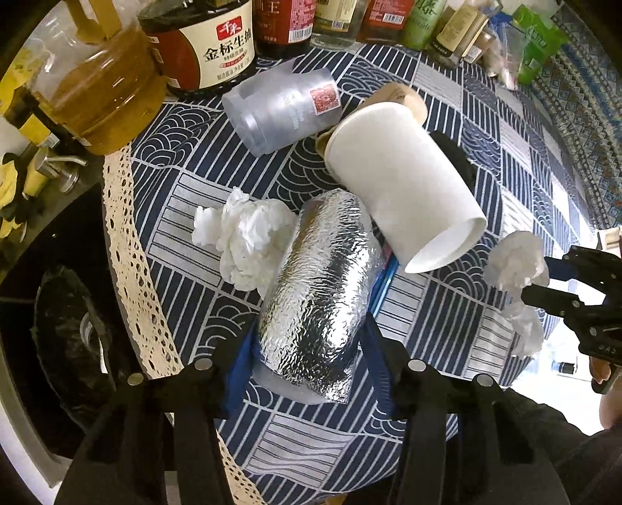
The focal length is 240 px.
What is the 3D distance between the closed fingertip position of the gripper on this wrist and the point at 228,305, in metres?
0.069

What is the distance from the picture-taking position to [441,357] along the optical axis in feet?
0.581

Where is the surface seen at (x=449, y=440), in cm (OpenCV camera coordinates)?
(14.3, 18.9, 16.4)

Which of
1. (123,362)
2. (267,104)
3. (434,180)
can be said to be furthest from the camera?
(123,362)

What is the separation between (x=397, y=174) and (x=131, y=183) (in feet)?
0.700

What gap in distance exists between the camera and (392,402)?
0.064 m

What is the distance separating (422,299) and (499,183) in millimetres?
183

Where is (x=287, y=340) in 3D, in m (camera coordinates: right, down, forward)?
(-0.010, 0.033, 0.094)

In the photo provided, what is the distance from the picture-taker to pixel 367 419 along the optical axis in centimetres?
16.3

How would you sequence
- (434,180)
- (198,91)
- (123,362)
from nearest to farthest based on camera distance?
(434,180) → (123,362) → (198,91)

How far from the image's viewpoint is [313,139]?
189 mm

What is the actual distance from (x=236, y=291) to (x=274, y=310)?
7.6cm

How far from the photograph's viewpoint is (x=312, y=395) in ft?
0.307

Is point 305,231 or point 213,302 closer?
point 305,231

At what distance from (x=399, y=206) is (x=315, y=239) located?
0.044 metres

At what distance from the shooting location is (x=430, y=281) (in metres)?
0.185

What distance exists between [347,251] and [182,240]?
0.428 ft

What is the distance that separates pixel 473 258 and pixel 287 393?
201mm

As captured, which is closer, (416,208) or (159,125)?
(416,208)

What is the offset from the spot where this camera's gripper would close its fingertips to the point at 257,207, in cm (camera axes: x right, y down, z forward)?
(-3.0, -6.4, 0.0)

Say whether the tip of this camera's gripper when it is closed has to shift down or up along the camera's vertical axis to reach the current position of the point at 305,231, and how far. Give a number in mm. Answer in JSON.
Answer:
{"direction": "up", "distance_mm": 48}

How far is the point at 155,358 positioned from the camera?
0.491ft

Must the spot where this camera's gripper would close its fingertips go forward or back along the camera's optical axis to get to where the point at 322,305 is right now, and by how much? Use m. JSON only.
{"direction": "back", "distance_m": 0.033}

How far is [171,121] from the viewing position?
0.175m

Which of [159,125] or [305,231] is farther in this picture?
[159,125]

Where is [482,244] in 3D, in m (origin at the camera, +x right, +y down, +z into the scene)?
(0.170, -0.015, 0.196)

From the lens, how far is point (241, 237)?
0.128 m
